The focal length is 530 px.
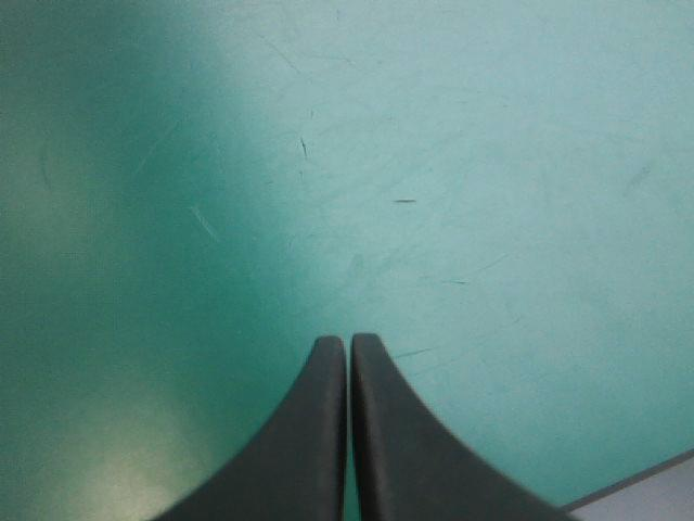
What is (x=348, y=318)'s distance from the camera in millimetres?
209

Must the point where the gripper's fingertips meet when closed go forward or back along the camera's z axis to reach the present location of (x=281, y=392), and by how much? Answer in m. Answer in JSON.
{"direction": "forward", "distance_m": 0.083}

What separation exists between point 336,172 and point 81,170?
0.107 m

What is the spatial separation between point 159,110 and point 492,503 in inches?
8.47

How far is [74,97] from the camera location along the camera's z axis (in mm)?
236

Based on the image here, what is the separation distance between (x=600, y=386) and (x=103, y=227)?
0.666 feet

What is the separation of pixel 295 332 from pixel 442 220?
0.075 meters

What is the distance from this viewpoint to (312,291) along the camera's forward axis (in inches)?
8.36

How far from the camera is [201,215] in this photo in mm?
221

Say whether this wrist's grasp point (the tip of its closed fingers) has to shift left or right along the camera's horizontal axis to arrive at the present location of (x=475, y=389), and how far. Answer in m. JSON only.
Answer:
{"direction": "right", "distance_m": 0.048}

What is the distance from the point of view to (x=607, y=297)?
21.0cm

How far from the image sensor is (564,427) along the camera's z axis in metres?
0.198

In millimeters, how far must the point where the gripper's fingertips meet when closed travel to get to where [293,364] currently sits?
89

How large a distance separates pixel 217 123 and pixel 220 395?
113 mm

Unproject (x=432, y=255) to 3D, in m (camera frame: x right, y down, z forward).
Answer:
(0.036, 0.009, 0.215)

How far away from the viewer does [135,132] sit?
0.758ft

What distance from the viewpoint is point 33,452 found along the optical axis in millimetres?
199

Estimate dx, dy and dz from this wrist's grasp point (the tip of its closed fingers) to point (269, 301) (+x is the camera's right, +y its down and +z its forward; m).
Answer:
(-0.031, -0.005, 0.091)

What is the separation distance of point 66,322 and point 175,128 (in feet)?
0.295

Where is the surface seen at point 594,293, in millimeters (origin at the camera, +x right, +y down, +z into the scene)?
(98, 23, 210)

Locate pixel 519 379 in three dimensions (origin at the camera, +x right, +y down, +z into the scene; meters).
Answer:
(0.066, 0.055, 0.203)

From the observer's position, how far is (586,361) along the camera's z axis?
204mm
